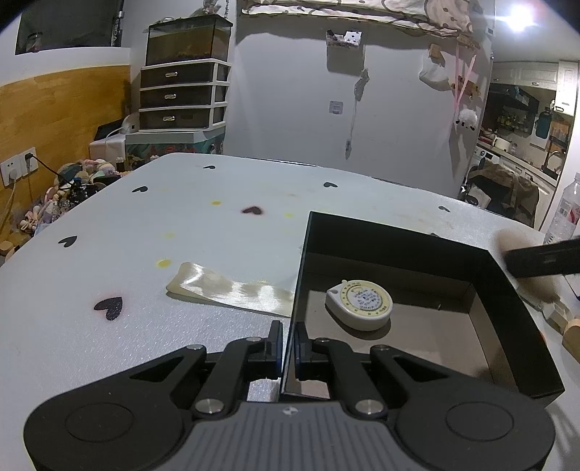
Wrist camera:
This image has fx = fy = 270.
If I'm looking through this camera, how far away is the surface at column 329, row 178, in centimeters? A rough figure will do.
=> 53 cm.
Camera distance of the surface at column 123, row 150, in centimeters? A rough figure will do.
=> 85 cm.
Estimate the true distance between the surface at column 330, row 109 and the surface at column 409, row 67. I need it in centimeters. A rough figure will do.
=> 40 cm.
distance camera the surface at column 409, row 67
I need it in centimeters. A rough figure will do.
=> 80 cm.
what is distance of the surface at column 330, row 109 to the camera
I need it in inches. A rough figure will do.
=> 39 in.
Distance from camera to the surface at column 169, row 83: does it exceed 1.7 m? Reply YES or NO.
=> NO.
